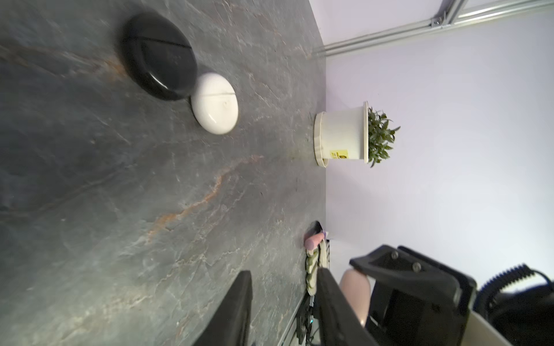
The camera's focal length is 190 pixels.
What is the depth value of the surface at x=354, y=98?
763 millimeters

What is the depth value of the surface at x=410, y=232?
703 millimeters

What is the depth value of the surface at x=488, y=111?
610 millimeters

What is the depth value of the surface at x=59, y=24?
95 millimeters

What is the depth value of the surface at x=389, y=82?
715 millimeters

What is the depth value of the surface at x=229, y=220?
215 millimeters

